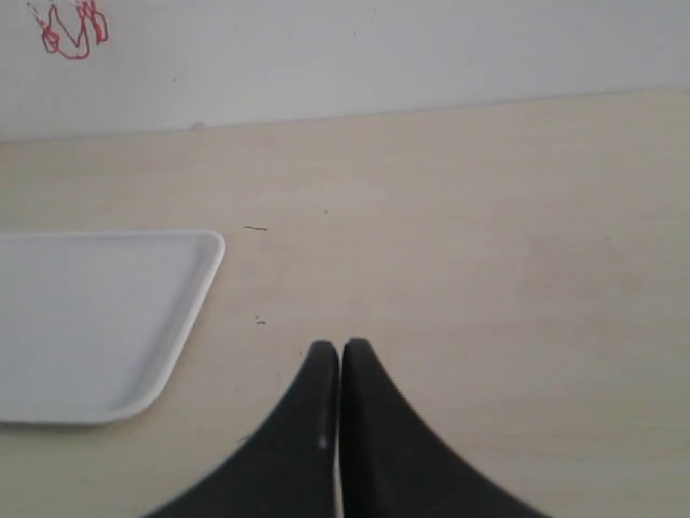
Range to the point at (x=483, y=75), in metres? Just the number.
0.633
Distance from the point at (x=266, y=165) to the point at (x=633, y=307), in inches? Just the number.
15.0
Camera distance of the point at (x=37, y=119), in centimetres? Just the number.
68.9
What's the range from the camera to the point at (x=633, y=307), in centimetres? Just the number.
35.8
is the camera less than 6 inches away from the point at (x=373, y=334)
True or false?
false
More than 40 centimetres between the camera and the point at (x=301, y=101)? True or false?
true
